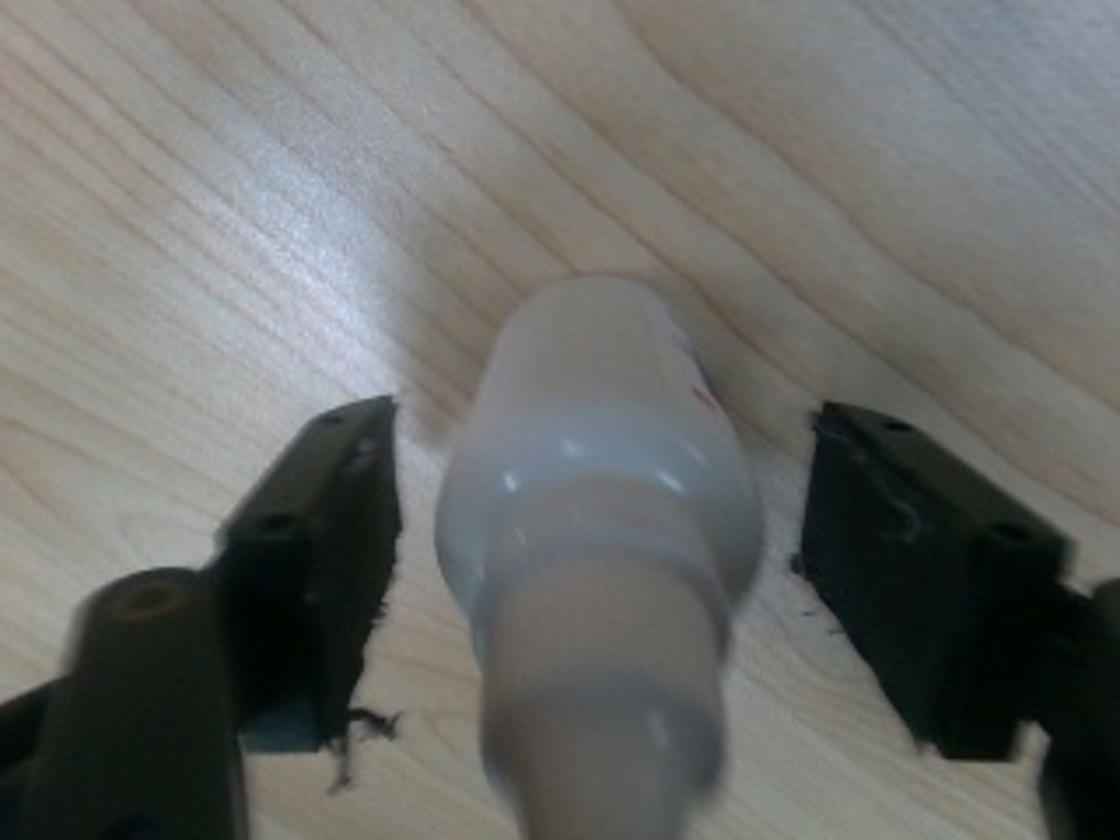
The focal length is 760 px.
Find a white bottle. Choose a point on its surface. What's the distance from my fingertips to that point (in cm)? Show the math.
Where the fingertips would meet: at (587, 463), depth ≈ 11.2 cm
White bottle: at (596, 516), depth ≈ 6.1 cm
Forward = object depth - fingertip depth = 6.1 - 11.2 = -5.1 cm
Right of the fingertips ≈ -0.3 cm
Down from the fingertips ≈ 0.1 cm
Straight-line distance = √(forward² + right² + down²) = √((-5.1)² + (-0.3)² + 0.1²) = 5.1 cm
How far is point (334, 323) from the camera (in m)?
0.117
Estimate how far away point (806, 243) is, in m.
0.107
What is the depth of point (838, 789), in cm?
14.7
